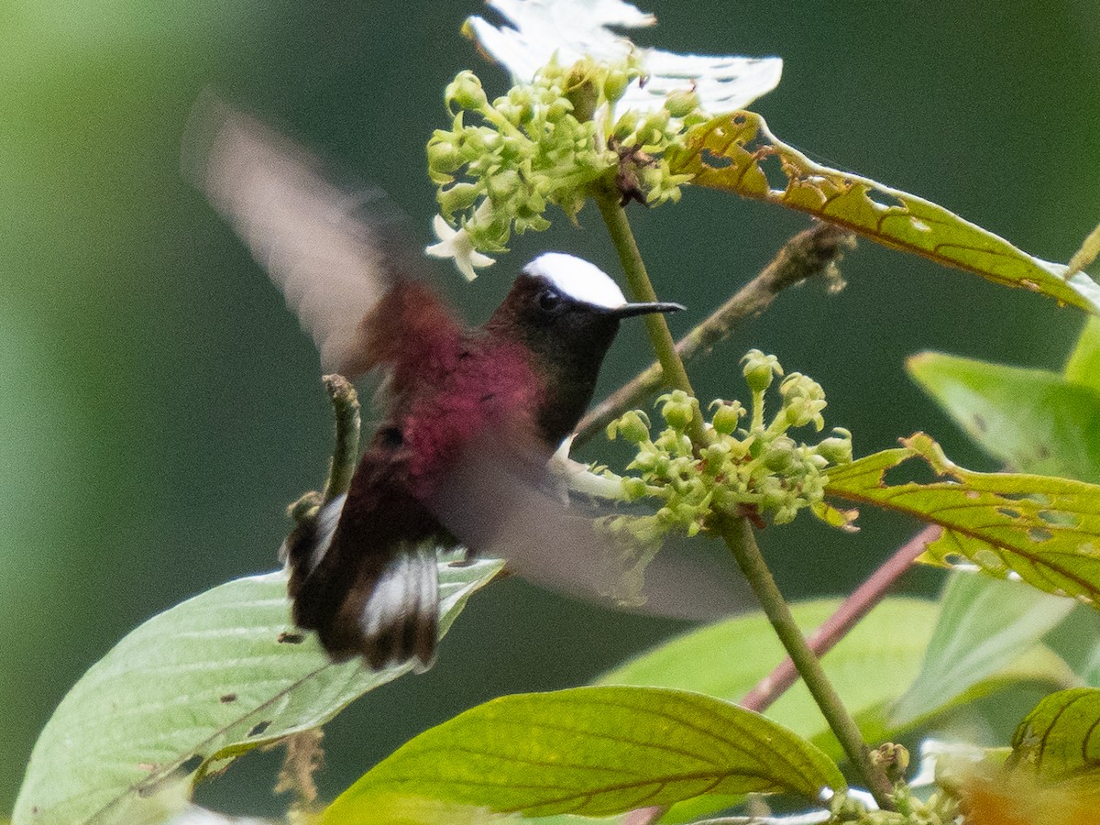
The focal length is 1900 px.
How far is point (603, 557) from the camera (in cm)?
25.2
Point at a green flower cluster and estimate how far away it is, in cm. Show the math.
Pixel: (549, 148)
Edges: (433, 177), (698, 111)
Size in pixels = sqrt((698 - 433)^2 + (177 - 111)^2) = 273 px
True size ≈ 3.5 cm
Distance from the camera = focal length * true size / size in pixels = 1900 * 3.5 / 273 = 24.4 cm
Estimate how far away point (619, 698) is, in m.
0.23
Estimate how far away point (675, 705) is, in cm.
23.7
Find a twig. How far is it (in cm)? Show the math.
Pixel: (730, 315)
Edges: (573, 439), (846, 230)
Size in pixels = sqrt((846 - 573)^2 + (439 - 230)^2) = 344 px
True size ≈ 5.1 cm
Distance from the camera = focal length * true size / size in pixels = 1900 * 5.1 / 344 = 28.2 cm
